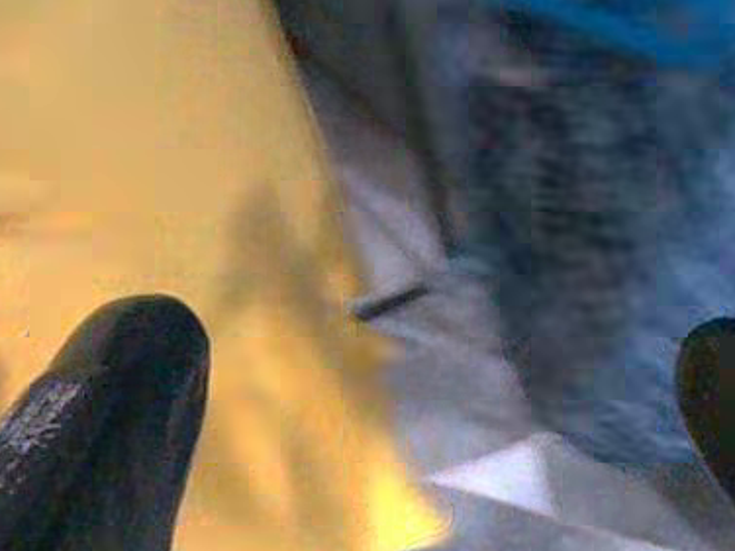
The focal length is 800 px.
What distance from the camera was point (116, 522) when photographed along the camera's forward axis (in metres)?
0.069

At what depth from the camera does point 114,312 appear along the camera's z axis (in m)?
0.092

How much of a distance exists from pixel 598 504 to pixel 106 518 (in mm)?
899

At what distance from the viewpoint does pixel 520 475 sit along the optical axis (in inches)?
36.15

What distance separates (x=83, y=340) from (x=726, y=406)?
0.240 feet

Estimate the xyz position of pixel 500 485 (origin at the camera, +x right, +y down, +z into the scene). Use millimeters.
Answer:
(156, 245, 910)

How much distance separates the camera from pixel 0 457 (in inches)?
2.56

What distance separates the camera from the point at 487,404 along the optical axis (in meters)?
0.992

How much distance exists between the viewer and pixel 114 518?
0.068m

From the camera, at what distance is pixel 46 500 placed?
0.062 m

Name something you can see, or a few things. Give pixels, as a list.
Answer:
- yellow garment (14, 189)

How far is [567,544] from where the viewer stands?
85.3 cm

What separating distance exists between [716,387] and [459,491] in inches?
33.54

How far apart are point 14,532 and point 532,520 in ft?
2.898

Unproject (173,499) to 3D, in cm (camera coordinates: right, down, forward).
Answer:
(-2.1, 2.4, 8.6)
